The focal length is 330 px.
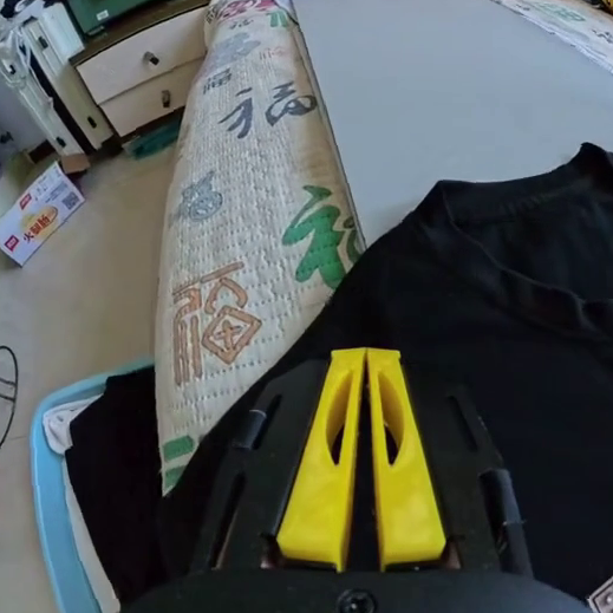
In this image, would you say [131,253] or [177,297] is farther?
[131,253]

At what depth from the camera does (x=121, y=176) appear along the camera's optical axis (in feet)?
3.942

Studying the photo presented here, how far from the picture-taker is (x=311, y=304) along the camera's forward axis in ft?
0.686

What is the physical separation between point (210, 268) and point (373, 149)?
0.514 feet

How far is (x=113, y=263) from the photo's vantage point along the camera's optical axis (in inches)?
38.91

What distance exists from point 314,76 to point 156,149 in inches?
44.36

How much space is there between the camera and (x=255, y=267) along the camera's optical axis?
237mm

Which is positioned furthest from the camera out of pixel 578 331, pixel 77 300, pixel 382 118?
pixel 77 300

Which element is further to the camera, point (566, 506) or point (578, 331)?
point (578, 331)

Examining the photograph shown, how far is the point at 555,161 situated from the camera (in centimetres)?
21.0

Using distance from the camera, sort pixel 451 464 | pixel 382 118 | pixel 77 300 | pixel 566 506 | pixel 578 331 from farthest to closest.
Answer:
pixel 77 300
pixel 382 118
pixel 578 331
pixel 566 506
pixel 451 464

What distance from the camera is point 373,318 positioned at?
6.97 inches

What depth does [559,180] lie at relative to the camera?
0.638ft

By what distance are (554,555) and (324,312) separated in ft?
0.590

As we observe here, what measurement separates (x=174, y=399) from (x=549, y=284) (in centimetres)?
24.7

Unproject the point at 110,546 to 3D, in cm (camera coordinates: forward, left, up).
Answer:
(33.5, 28.3, -30.5)

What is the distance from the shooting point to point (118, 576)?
1.046 ft

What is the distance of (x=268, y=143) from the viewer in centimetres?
31.0

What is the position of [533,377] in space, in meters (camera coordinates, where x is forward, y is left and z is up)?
(0.139, -0.114, -0.034)

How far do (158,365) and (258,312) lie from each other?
0.092 meters

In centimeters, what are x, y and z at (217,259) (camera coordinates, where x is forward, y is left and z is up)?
(25.3, 6.8, 3.7)

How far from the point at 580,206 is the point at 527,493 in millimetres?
199
